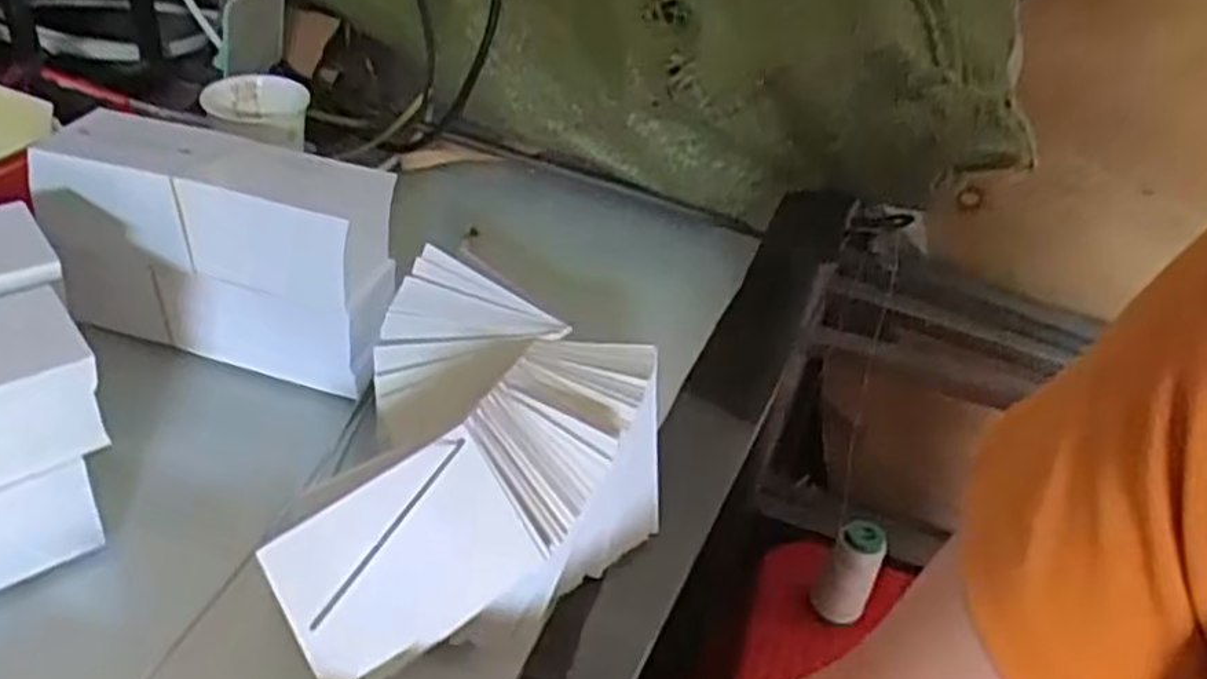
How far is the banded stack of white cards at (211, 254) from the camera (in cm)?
57.7
